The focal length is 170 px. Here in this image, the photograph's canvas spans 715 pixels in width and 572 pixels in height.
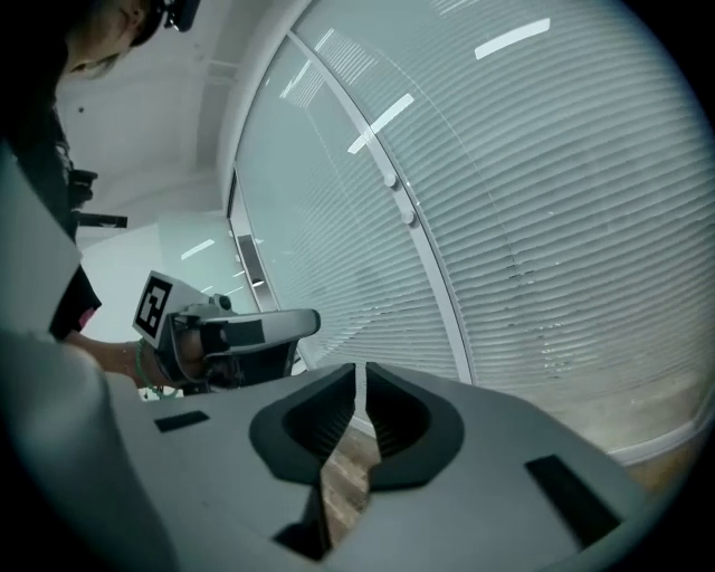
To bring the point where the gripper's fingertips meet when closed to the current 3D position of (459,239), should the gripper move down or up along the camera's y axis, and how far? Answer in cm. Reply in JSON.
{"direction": "up", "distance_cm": 15.1}

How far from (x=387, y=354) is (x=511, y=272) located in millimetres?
483

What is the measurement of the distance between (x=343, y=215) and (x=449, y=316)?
0.45m

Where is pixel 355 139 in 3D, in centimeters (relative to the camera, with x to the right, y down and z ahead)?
(-0.8, -43.4, 41.6)

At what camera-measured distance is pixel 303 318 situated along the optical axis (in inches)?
5.36

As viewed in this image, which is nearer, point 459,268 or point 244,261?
point 459,268

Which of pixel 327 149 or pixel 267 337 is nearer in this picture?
pixel 267 337

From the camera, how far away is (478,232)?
30.6cm

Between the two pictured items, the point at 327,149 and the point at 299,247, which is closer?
the point at 327,149

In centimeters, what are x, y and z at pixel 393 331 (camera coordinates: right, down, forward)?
(11.9, 16.1, 54.9)

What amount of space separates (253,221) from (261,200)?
0.28 meters

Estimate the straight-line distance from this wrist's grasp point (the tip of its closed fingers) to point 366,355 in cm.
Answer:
63.3

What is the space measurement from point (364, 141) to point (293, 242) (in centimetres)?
57.5

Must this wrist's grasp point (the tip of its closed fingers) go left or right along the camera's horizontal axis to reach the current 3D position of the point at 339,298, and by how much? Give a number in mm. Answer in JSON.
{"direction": "left", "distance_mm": 73}

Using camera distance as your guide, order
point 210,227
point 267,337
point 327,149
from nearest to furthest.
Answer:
point 267,337 → point 327,149 → point 210,227

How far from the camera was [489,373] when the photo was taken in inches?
14.08

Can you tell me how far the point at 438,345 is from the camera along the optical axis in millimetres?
450

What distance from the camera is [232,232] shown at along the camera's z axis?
1926mm

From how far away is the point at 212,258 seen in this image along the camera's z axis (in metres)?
1.74

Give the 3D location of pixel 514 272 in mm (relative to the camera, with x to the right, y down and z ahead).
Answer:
(324, -24, 276)

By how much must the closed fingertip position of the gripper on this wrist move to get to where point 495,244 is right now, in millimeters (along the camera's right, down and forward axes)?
(291, -135, 183)

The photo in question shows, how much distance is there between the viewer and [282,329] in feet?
0.42

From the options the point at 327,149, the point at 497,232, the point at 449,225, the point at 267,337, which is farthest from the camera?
the point at 327,149

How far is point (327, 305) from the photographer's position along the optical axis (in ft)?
2.50

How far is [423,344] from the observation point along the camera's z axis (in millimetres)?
485

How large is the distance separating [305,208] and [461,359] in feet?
2.57

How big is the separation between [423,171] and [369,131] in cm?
19.7
